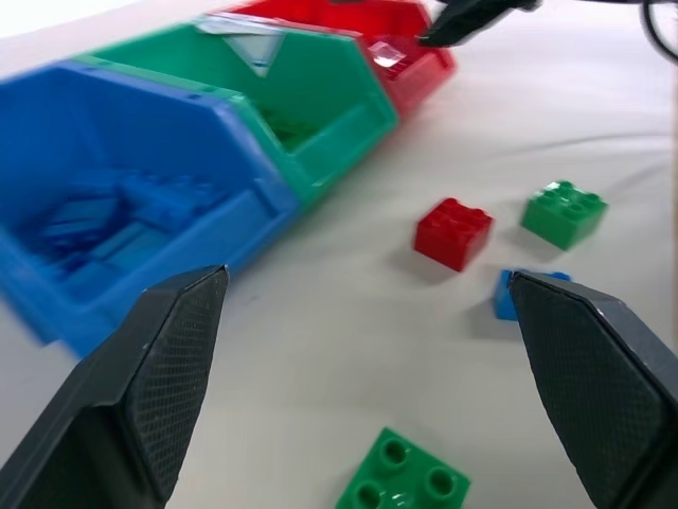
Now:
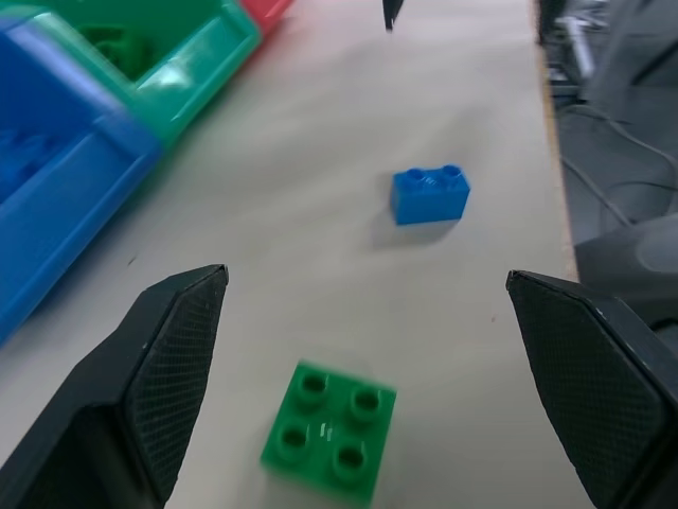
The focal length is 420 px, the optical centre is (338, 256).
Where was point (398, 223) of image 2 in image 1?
[498, 317]
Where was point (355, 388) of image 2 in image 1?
[432, 468]
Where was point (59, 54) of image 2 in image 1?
[242, 126]
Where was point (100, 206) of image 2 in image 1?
[243, 250]
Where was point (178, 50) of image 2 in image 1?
[327, 128]
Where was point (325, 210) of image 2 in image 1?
[430, 288]
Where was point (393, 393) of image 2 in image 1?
[467, 482]
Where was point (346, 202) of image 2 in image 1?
[451, 284]
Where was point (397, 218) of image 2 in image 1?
[498, 313]
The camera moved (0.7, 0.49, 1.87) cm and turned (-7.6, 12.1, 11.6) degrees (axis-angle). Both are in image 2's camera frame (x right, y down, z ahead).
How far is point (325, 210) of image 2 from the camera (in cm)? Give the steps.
In image 1: (430, 288)
Lens distortion: small
Corrected for the turn = (430, 288) rotated by (7.6, -12.1, -11.6) degrees = (339, 222)
Parallax in x = 339 - 325 = 14 px
Pixels from centre = 339 - 338 = 1 px
Depth = (focal length · move right - pixels from centre · move ahead) / parallax = (420 · 0.7 - 1 · 1.87) / 14 = (294 - 1.87) / 14 = 292.13 / 14 = 20.9 cm
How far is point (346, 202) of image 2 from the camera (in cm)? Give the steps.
In image 1: (451, 284)
Lens distortion: small
Corrected for the turn = (451, 284) rotated by (7.6, -12.1, -11.6) degrees = (358, 215)
Parallax in y = 215 - 202 = 13 px
Pixels from centre = 215 - 256 = -41 px
Depth = (focal length · move down - pixels from centre · move ahead) / parallax = (420 · 0.49 - (-41) · 1.87) / 13 = (205.8 - (-76.67)) / 13 = 282.47 / 13 = 21.7 cm
